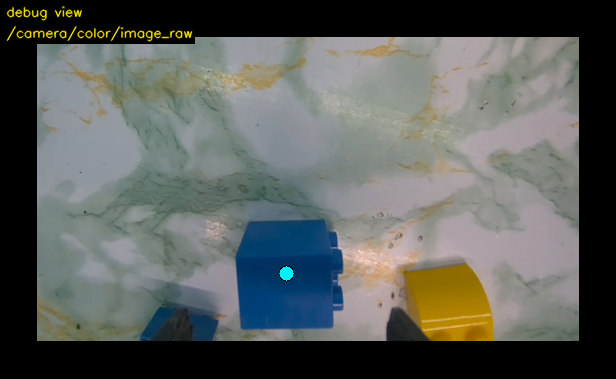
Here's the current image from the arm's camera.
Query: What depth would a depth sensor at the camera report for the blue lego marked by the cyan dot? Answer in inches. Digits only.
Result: 4.6
